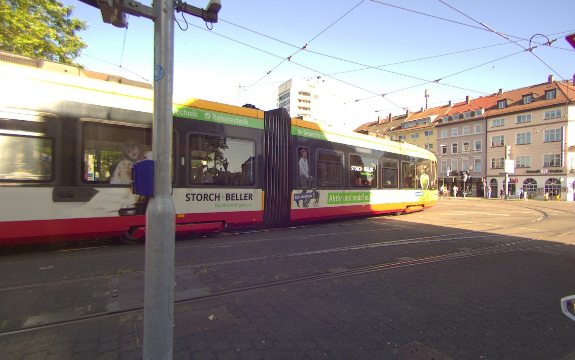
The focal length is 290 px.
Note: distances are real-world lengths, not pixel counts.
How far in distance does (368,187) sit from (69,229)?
31.1 ft

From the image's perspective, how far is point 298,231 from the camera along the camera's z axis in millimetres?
8067

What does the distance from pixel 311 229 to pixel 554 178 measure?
60.6 m

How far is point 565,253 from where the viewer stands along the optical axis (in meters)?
6.17

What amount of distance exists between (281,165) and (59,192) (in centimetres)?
512

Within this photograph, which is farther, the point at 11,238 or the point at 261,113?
the point at 261,113

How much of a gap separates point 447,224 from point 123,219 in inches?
386

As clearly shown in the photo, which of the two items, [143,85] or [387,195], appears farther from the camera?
[387,195]

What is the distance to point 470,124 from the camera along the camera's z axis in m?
57.3

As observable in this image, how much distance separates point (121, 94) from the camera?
6.06 m

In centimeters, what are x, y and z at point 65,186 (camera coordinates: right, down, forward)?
(-414, 8, 544)

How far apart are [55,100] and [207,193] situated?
3327 millimetres

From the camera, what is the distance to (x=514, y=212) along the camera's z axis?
15089mm

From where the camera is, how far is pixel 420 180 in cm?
1530

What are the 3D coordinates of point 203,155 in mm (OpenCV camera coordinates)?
(-2052, -613, 6992)

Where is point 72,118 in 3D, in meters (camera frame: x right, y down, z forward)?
(-4.10, -1.15, 5.57)

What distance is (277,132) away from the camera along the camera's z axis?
8412mm

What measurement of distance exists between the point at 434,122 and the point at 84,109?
224ft

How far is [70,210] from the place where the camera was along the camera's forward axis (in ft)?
18.1

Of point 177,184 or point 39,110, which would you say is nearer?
point 39,110

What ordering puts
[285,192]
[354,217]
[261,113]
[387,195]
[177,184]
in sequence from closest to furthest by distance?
[177,184], [261,113], [285,192], [354,217], [387,195]

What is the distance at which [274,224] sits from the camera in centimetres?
955

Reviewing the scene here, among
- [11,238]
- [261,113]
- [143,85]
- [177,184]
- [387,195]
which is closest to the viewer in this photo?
[143,85]
